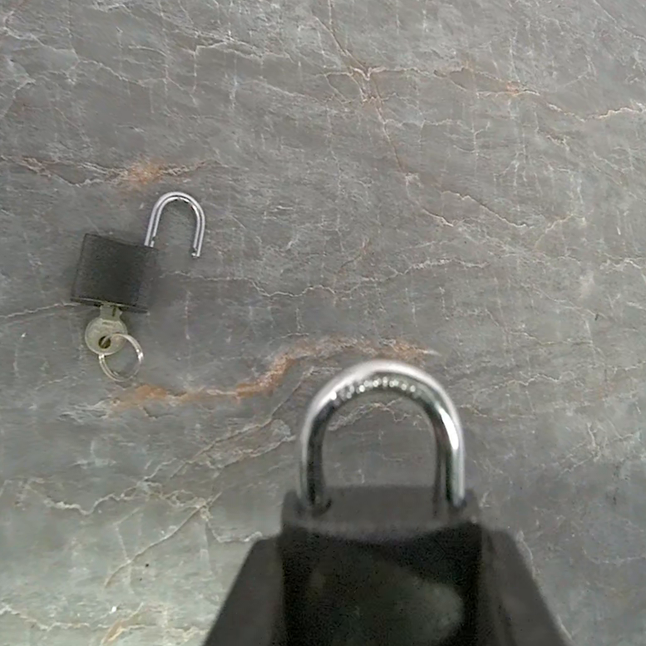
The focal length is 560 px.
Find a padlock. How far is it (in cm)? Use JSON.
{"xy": [378, 546], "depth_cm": 8.4}
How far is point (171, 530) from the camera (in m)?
0.247
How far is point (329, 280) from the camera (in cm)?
31.1
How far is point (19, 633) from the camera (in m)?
0.215
